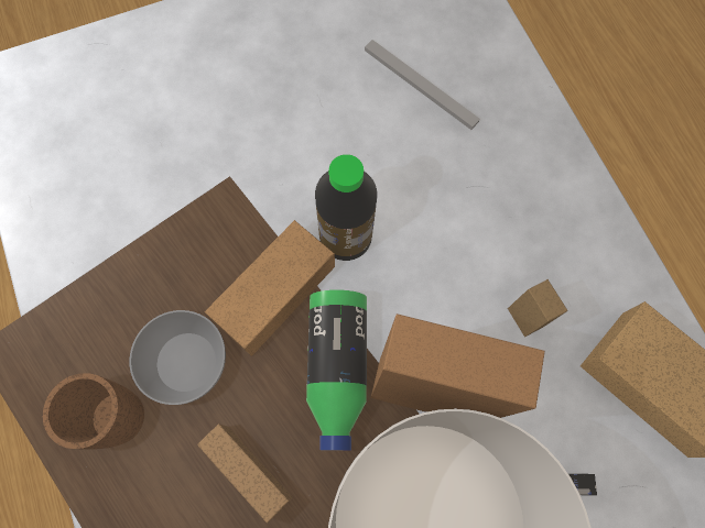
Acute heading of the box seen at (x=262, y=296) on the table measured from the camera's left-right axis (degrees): 49
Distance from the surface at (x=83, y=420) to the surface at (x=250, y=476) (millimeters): 178
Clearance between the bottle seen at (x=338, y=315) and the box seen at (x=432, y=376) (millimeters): 5
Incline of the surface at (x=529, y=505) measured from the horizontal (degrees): 89
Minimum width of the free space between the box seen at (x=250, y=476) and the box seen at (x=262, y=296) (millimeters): 73
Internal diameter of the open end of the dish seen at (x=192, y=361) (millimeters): 89
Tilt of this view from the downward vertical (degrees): 18
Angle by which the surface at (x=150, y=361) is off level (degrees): 57
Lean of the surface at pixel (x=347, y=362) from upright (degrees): 69
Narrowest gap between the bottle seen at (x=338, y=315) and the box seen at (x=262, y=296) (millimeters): 9
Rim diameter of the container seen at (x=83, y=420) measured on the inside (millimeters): 54
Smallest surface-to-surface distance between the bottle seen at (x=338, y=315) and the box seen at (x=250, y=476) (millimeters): 50
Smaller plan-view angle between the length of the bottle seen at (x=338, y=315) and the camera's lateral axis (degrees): 89
